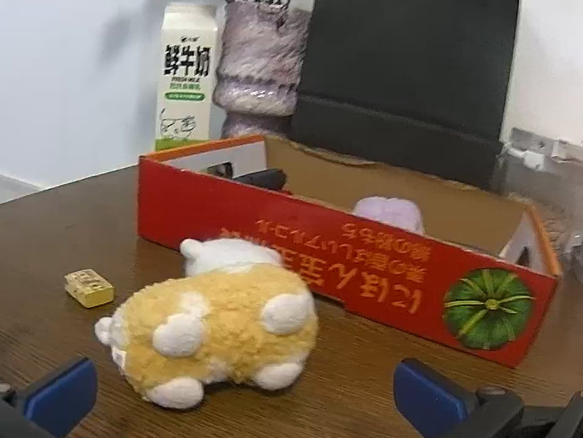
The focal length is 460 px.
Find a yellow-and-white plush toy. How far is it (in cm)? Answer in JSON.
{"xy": [240, 319], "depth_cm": 20.2}
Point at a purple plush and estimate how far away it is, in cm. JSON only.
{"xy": [390, 208], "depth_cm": 34.7}
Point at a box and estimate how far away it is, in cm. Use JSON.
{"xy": [448, 300], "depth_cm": 27.2}
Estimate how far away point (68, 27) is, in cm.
81.3
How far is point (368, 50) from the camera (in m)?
0.49
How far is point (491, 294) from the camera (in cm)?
25.6
